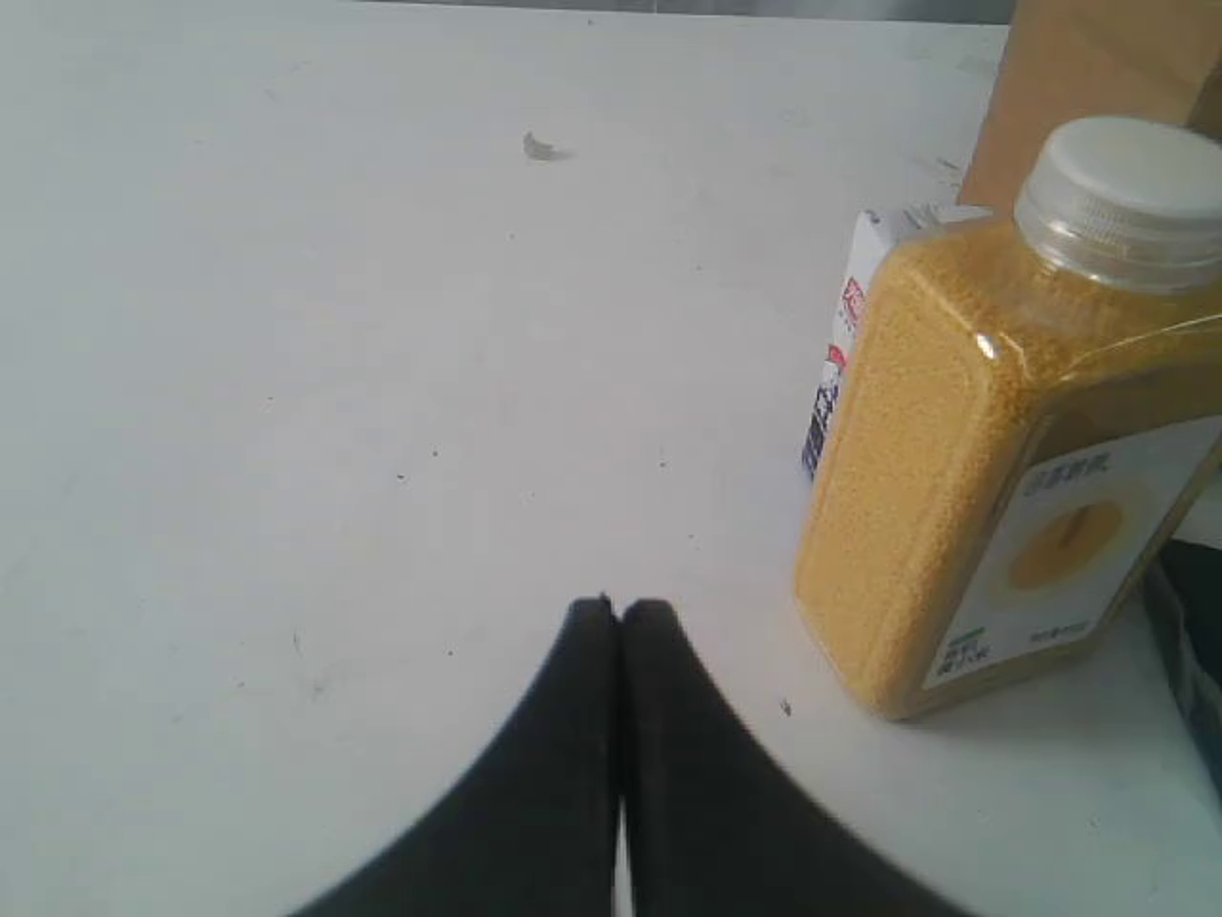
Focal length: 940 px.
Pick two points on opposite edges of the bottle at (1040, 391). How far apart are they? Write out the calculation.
Physical size ≈ 15.4 cm
Edge pixels: (950, 701), (1120, 120)
Size in the image = √((1120 - 950)² + (701 - 120)²) = 605 px
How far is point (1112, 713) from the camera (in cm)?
26.9
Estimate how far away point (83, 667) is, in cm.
26.2
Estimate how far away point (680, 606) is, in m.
0.288
